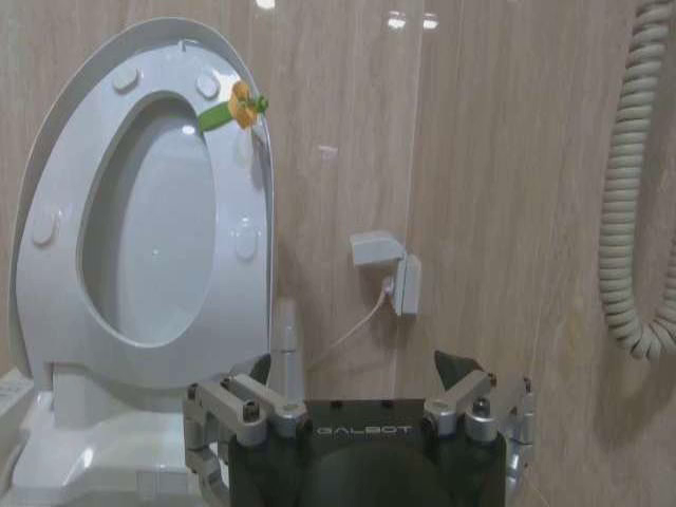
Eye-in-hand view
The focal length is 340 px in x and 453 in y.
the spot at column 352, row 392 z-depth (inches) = 40.6
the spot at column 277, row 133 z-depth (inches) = 36.9
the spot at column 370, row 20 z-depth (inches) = 35.3
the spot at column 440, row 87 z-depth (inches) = 28.8
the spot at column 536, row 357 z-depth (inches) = 14.4
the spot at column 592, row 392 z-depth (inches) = 11.4
